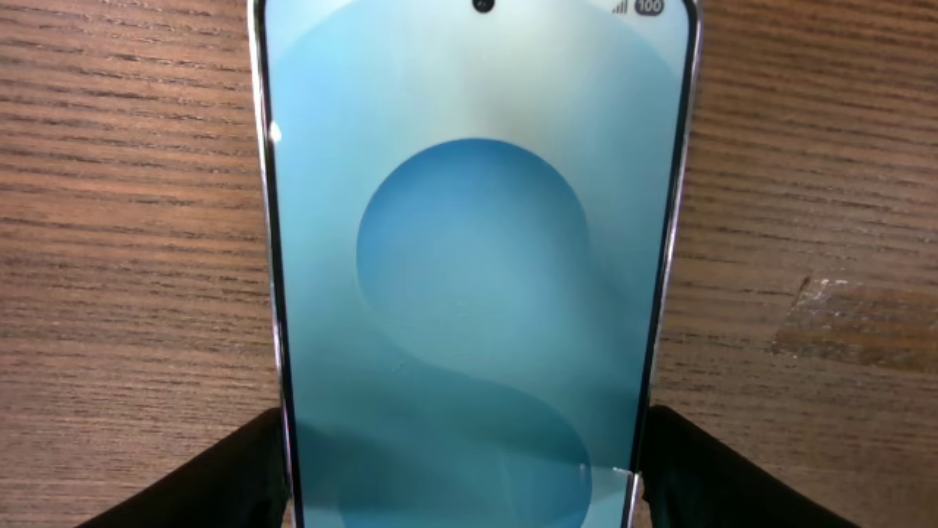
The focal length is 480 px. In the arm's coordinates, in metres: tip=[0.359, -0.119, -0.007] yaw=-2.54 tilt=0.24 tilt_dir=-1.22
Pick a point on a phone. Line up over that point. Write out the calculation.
Phone: pixel (474, 119)
Going straight down, the gripper lands at: (465, 433)
Offset right in the image ≈ 0.000 m
Offset up in the image ≈ 0.060 m
Image right, in the arm's axes = (cos(yaw), sin(yaw)) = (cos(-2.54), sin(-2.54)) = (-0.824, -0.566)
Image up, in the arm's axes = (-sin(yaw), cos(yaw)) = (0.566, -0.824)
Move = offset right · image right + offset up · image up = 0.000 · (-0.824, -0.566) + 0.060 · (0.566, -0.824) = (0.034, -0.049) m
New position = tip + move = (0.359, -0.119) + (0.034, -0.049) = (0.393, -0.168) m
Distance to move = √(0.034² + (-0.049)²) = 0.060 m
Lined up to begin with (within 0.02 m)? 0.060 ≥ 0.02, so no
